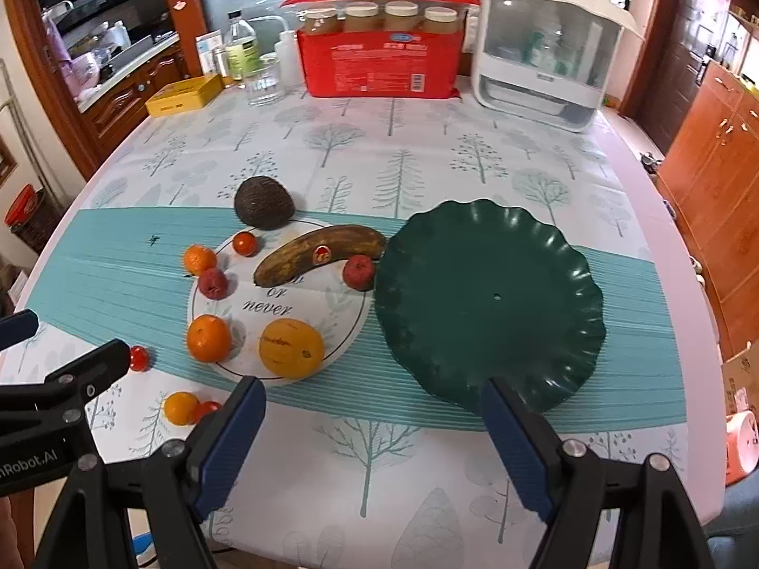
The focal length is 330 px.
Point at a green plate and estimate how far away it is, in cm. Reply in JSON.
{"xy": [484, 291], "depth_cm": 31.9}
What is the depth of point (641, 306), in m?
0.31
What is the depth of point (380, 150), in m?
0.46
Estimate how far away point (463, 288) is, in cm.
32.2
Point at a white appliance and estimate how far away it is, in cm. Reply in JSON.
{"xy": [547, 35], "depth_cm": 38.2}
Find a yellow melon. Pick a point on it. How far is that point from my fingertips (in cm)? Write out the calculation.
Where the fingertips would meet: pixel (375, 381), depth ≈ 12.9 cm
Yellow melon: pixel (289, 347), depth ≈ 25.1 cm
Forward = object depth - fingertip depth = 25.1 - 12.9 = 12.2 cm
Right of the fingertips ≈ -6.7 cm
Down from the fingertips ≈ 0.8 cm
Total distance = sqrt(forward^2 + right^2 + down^2) = sqrt(12.2^2 + (-6.7)^2 + 0.8^2) = 13.9 cm
